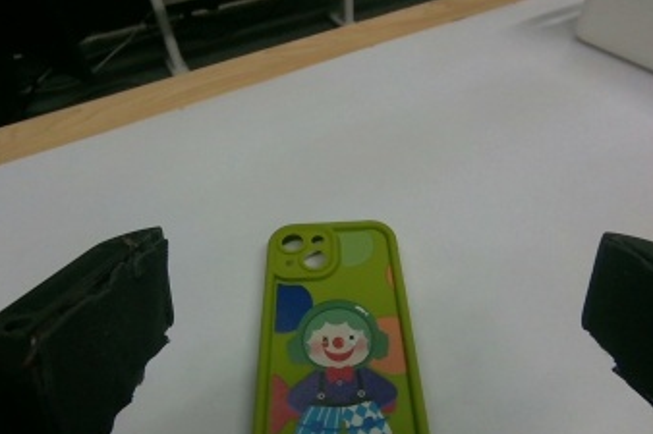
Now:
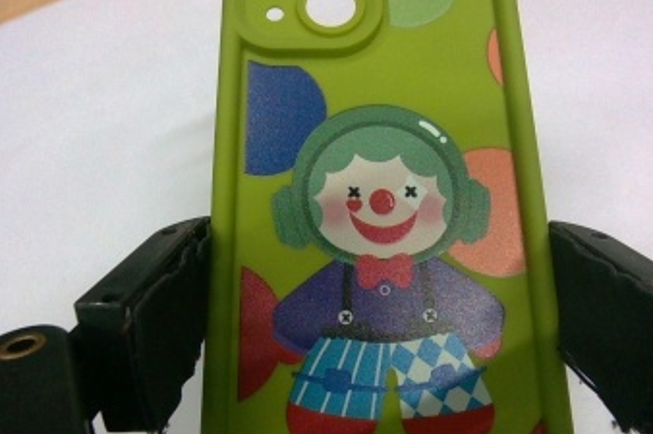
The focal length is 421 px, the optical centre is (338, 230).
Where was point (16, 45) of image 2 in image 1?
[37, 170]
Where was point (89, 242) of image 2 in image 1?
hidden
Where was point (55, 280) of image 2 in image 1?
hidden
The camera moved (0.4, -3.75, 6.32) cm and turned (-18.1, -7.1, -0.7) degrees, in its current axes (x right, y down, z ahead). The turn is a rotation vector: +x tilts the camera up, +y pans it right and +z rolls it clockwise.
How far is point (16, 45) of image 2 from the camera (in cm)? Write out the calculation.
Match in image 1: (37, 170)
Lens distortion: small
With the camera's turn undone = (37, 170) rotated by (18.1, 7.1, 0.7) degrees = (87, 30)
Shift in x = 87 - 16 = 71 px
Pixels from centre = 87 - 338 = -251 px
Depth = (focal length × move right - pixels from centre × move ahead) / shift = (421 × 0.4 - (-251) × 6.32) / 71 = (168.4 - (-1586.32)) / 71 = 1754.72 / 71 = 24.7 cm
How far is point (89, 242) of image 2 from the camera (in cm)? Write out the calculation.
Match in image 1: hidden, so can't triangulate
Depth ≈ 18.6 cm
